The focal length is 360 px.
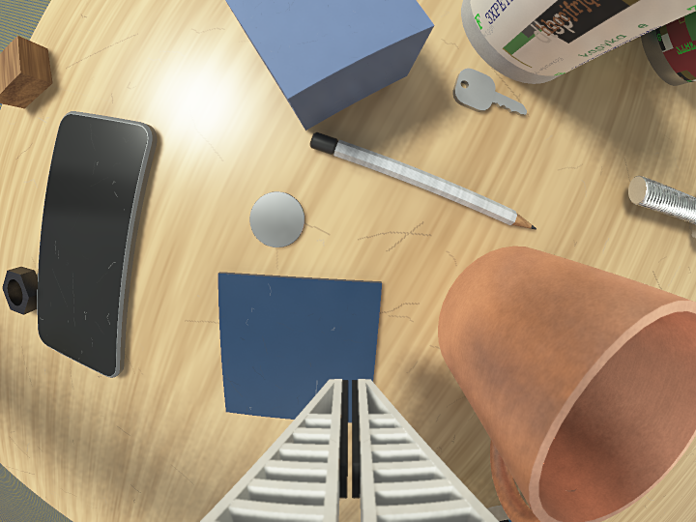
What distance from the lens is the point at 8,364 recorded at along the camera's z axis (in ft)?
0.578

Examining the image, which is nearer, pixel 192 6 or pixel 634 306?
pixel 634 306

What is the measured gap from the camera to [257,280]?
6.45 inches

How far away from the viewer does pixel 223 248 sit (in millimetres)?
164

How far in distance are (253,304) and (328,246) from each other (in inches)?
1.77

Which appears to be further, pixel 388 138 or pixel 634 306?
pixel 388 138

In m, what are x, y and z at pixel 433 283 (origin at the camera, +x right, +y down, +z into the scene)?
(0.041, 0.011, 0.169)

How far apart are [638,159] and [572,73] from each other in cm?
6.5

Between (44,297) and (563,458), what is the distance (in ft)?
0.905

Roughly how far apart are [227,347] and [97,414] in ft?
0.392

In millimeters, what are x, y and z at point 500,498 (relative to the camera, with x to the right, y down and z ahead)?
(71, 111, 132)

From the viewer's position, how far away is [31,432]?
0.613ft

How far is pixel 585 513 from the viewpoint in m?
0.081

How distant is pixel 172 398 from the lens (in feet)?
0.586

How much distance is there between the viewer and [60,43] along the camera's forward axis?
0.141 metres

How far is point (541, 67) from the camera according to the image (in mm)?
128

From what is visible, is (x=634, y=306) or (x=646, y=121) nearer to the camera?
(x=634, y=306)
